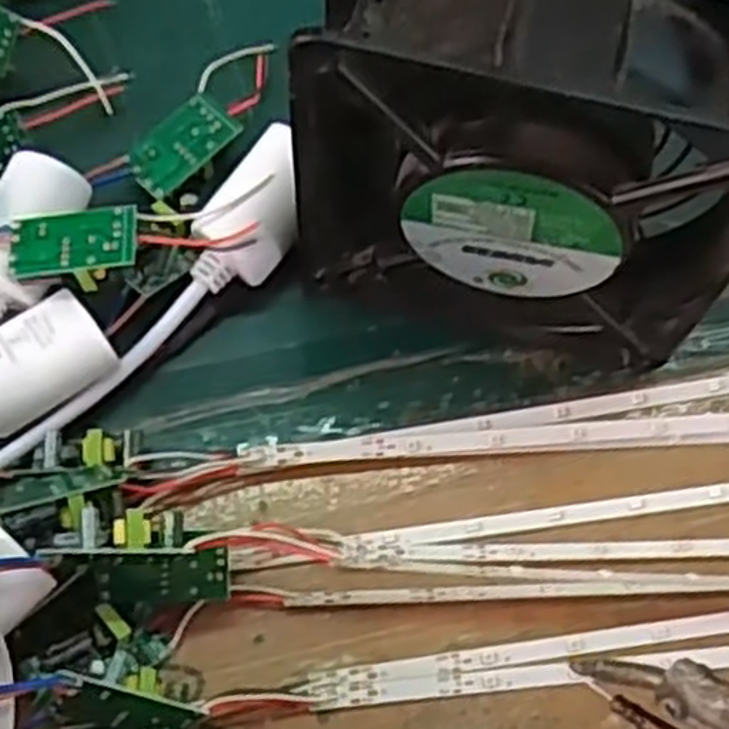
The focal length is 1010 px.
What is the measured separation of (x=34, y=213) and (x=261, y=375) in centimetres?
8.5

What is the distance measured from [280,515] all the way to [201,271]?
0.080 metres

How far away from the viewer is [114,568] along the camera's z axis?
0.274 meters

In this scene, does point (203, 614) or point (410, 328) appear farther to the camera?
point (410, 328)

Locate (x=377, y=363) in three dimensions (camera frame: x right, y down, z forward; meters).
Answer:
(0.004, 0.000, 0.328)

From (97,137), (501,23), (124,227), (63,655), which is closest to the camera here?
(501,23)

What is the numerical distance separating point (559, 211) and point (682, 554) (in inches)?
4.44

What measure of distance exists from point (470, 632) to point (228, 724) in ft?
0.242

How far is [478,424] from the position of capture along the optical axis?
31.3cm

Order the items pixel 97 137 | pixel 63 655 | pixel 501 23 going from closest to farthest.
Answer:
pixel 501 23 → pixel 63 655 → pixel 97 137

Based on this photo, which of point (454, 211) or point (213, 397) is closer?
point (454, 211)

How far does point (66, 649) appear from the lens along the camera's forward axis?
266mm

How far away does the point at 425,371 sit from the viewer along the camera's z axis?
0.327 metres

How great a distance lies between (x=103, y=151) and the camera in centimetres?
35.2

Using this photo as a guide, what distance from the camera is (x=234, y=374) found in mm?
326

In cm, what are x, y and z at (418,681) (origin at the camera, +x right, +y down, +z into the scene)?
(1.5, 9.0, 28.1)

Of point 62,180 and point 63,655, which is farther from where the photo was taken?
point 62,180

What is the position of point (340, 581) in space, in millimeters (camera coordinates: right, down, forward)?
(-7, 64, 293)

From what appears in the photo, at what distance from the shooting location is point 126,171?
1.112 feet

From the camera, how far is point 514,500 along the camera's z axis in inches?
12.08

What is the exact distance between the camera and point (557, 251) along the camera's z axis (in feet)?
0.918

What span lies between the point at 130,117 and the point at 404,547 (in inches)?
7.00

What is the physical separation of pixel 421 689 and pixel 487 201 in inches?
5.32
